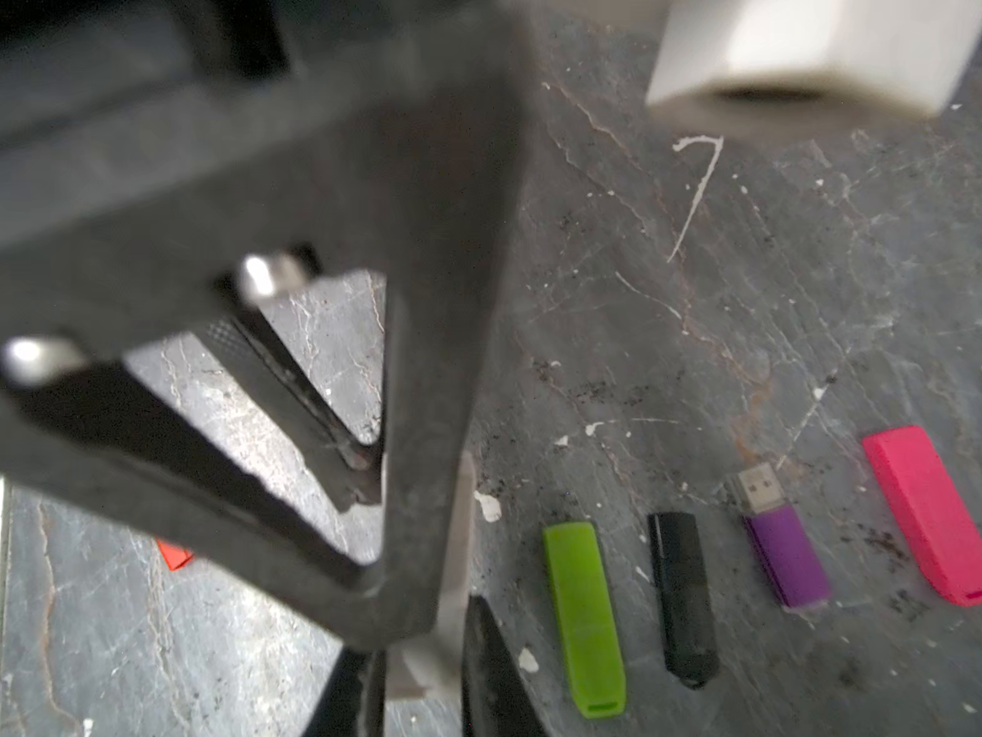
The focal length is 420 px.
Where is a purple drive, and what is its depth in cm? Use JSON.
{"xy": [789, 560], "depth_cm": 15.3}
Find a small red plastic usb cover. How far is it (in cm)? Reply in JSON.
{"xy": [918, 477], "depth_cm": 15.7}
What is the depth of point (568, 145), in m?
0.20
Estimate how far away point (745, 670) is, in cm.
15.3
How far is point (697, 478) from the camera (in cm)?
16.8
